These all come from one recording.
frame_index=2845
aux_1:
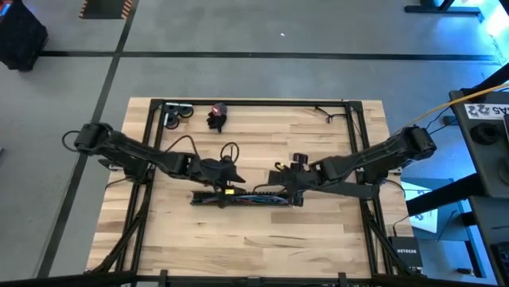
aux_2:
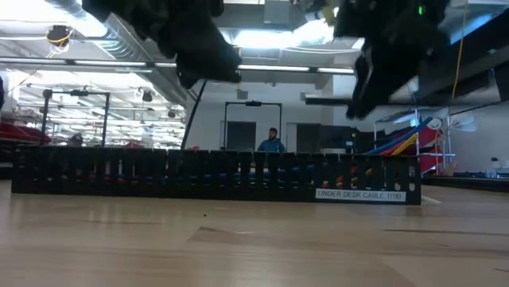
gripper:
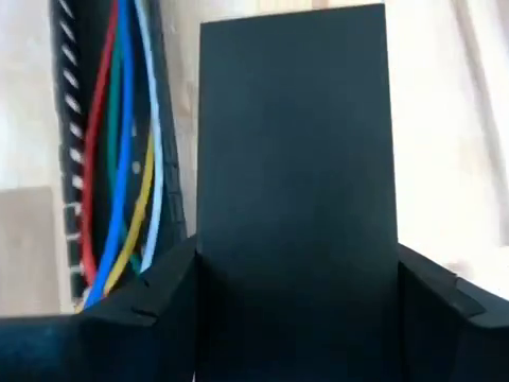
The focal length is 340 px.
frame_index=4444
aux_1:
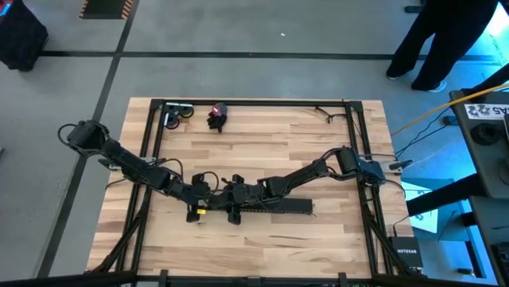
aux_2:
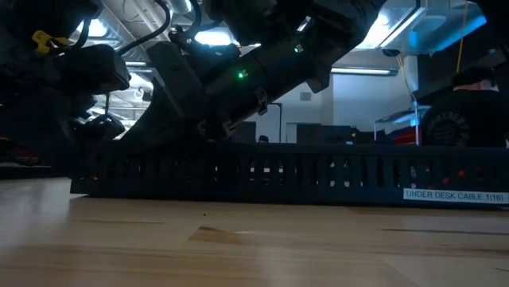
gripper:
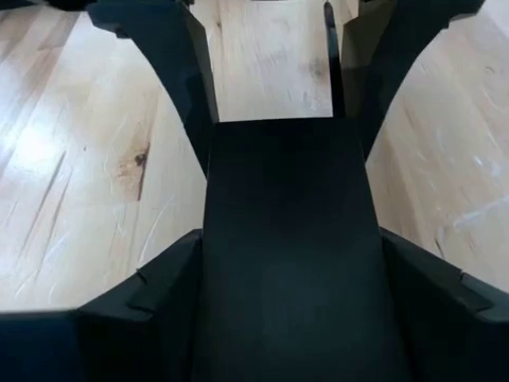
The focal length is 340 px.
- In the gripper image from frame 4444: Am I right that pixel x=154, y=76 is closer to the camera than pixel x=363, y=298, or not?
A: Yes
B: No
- B
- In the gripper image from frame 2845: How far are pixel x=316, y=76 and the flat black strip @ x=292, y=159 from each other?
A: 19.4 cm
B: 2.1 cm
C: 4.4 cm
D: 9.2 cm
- B
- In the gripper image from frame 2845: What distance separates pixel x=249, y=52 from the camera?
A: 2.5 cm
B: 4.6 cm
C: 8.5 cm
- C
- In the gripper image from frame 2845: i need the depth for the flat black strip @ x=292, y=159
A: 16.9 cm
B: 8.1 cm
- B
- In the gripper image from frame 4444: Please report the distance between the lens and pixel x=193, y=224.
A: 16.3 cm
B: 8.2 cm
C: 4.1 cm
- A
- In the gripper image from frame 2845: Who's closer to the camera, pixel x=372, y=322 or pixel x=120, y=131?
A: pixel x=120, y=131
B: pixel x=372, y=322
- B
